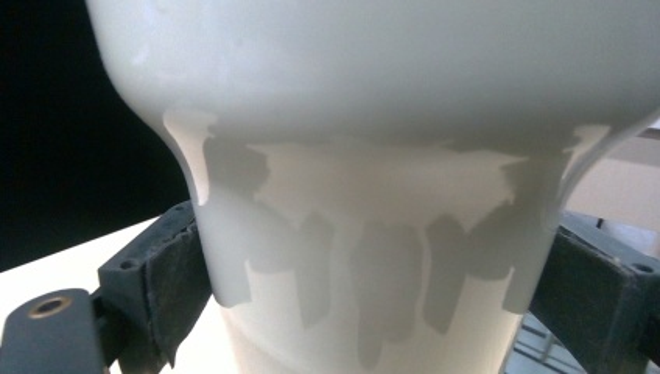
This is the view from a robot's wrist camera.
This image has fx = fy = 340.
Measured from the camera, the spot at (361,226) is five centimetres away.
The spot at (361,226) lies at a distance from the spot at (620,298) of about five centimetres.
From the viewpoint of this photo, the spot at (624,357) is seven centimetres away.
